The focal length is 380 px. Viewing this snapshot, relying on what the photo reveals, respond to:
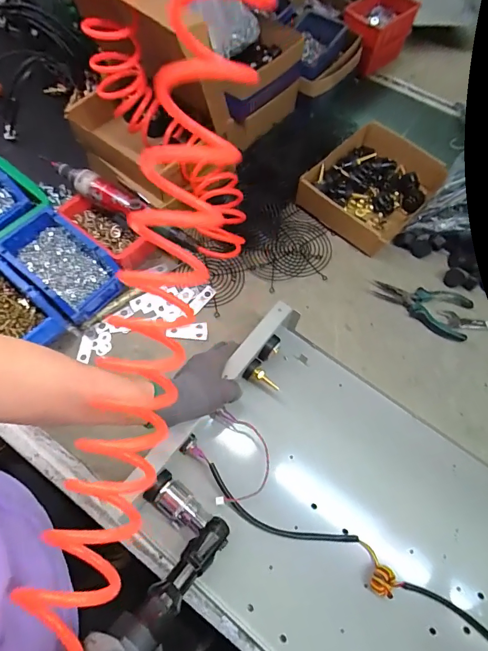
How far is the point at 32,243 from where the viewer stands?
58.1 cm

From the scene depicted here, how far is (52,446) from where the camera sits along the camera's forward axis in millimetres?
508

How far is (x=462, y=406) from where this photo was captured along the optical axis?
21.40 inches

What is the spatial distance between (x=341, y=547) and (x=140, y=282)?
45.5cm

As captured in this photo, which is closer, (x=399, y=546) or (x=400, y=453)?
(x=399, y=546)

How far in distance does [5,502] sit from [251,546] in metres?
0.269

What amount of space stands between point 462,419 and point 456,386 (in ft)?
0.160

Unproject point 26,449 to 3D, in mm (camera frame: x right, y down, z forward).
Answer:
(-289, 164, 506)

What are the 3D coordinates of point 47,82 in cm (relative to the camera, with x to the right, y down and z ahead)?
(-39.8, -49.3, 77.3)

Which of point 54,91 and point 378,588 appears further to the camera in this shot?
point 54,91

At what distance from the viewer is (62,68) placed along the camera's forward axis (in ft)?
2.439

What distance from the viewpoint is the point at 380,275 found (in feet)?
2.054

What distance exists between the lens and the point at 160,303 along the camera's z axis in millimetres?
598

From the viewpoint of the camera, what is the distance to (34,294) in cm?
52.4

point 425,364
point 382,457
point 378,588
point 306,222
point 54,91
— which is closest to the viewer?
point 378,588

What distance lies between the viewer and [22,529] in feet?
1.203

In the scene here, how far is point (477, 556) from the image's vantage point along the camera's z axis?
0.456 metres

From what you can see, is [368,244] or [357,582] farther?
[368,244]

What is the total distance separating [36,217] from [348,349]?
51.4 centimetres

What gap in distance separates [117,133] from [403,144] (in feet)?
1.718

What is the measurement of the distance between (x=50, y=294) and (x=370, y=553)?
522 millimetres

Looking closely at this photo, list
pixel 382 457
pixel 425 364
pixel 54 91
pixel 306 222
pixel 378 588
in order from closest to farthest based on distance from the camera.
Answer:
pixel 378 588
pixel 382 457
pixel 425 364
pixel 306 222
pixel 54 91

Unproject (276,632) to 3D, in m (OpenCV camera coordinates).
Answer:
(0.035, 0.337, 0.418)
